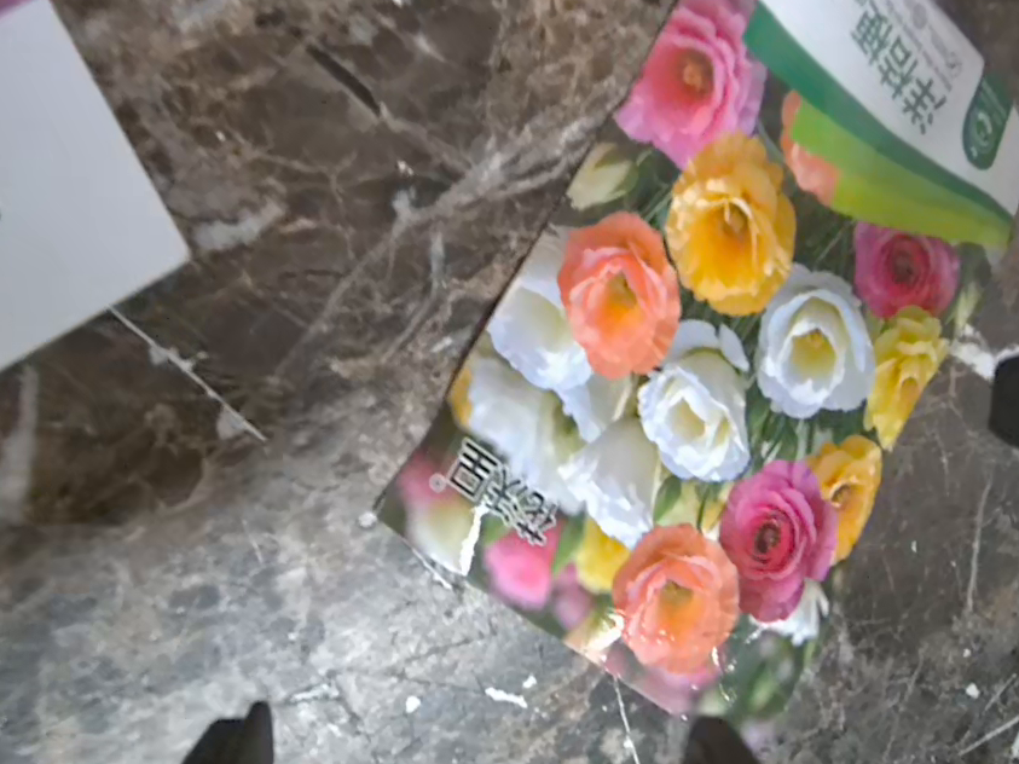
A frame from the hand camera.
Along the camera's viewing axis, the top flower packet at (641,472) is 17.8 cm out.
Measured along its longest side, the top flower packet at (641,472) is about 17.0 cm.
